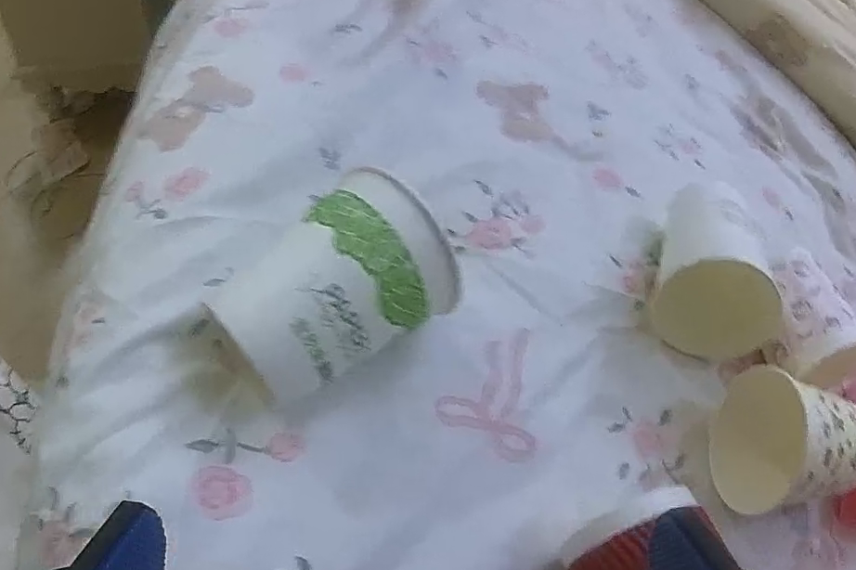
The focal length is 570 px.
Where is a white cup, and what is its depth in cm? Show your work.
Position in the image: (367, 267)
Edge pixels: (241, 355), (433, 218)
Apparent size = √((433 − 241)² + (355 − 218)²) = 236 px
Actual size ≈ 8.3 cm
Distance from the camera = focal length × actual size ÷ apparent size = 570 × 8.3 ÷ 236 = 20.0 cm
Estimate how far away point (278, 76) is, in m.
0.29
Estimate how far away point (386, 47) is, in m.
0.33
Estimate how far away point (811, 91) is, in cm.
41.8
